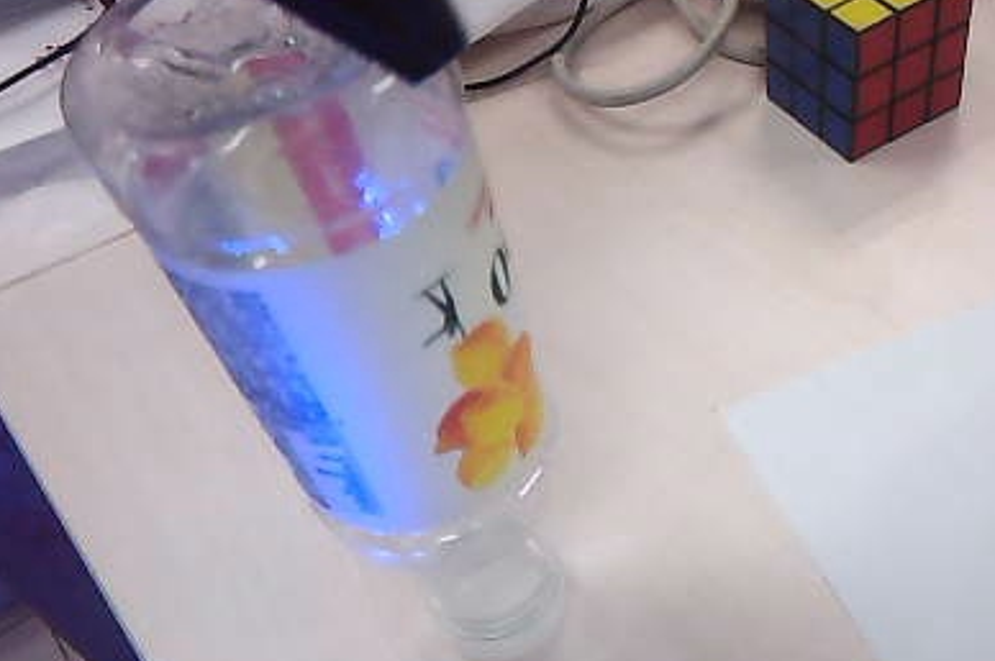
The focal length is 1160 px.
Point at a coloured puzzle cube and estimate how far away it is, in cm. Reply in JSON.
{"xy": [865, 8], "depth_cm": 43.2}
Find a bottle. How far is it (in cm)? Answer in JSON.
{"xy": [301, 188], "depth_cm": 18.3}
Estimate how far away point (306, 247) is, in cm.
19.0
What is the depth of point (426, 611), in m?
0.363
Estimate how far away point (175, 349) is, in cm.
44.1
